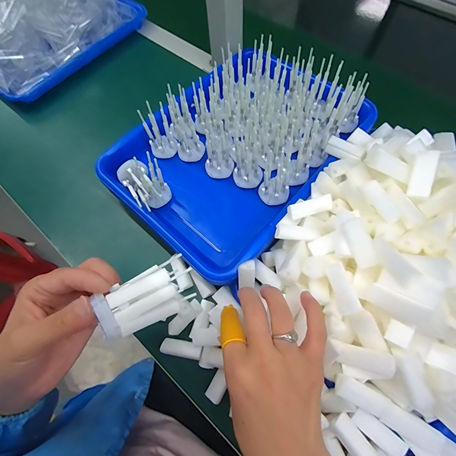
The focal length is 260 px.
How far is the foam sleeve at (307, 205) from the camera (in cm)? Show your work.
Opposite edges: (288, 213), (332, 199)
Actual span ≈ 4.9 cm
Apparent span = √((332 - 288)² + (213 - 199)²) = 46 px
Depth = focal length × actual span / apparent span = 260 × 4.9 / 46 = 27.7 cm
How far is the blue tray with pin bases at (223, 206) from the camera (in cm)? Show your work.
Opposite edges: (130, 130), (269, 246)
Actual span ≈ 24.8 cm
Apparent span = √((269 - 130)² + (246 - 130)²) = 181 px
Depth = focal length × actual span / apparent span = 260 × 24.8 / 181 = 35.6 cm
